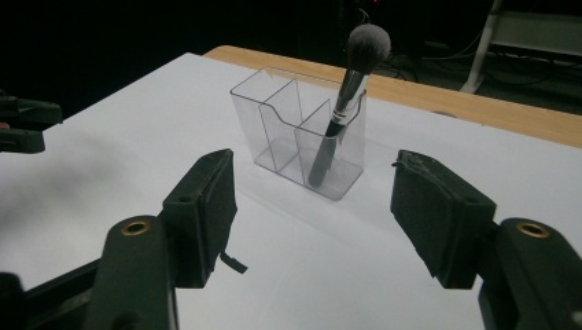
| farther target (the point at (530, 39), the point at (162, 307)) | the point at (530, 39) |
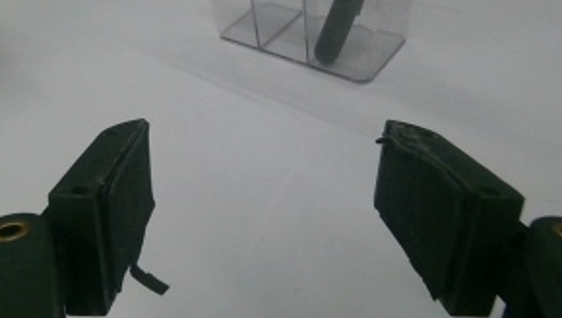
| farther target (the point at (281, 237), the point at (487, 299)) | the point at (281, 237) |
